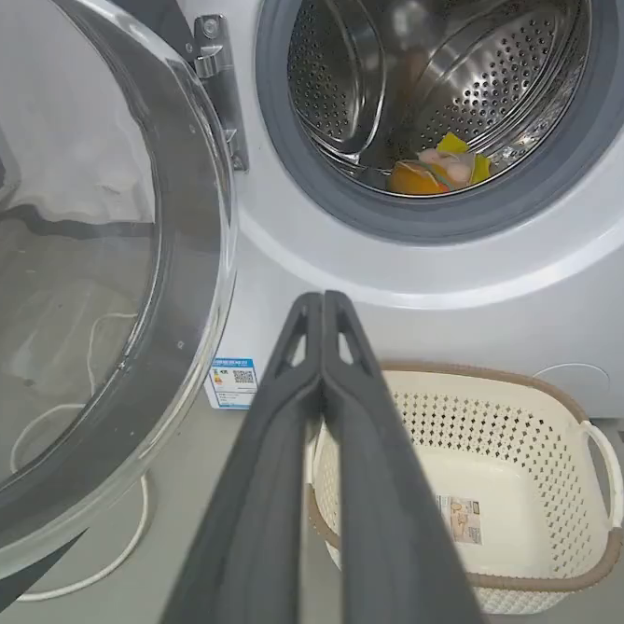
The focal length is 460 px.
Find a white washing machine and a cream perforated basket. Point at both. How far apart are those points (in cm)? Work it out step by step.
White washing machine: at (526, 260), depth ≈ 50.6 cm
Cream perforated basket: at (574, 475), depth ≈ 49.7 cm
Difference across the image ≈ 24.3 cm
Depth difference = 50.6 - 49.7 = 0.9 cm
Straight-line distance = √(difference across the image² + depth difference²) = √(24.3² + 0.9²) = 24.3 cm
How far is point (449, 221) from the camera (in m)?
0.49
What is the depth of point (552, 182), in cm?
45.2
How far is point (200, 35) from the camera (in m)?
0.40
